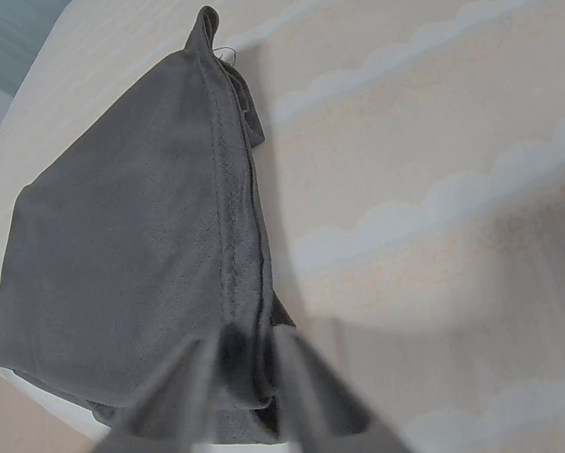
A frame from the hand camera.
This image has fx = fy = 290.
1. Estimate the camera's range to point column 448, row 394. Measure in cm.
8.3 centimetres
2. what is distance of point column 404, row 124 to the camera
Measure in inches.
4.5 inches
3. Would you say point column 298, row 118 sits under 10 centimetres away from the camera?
No
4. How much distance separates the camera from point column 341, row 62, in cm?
13.4 centimetres
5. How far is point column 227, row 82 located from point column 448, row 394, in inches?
7.0 inches
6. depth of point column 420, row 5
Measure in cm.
12.1 centimetres
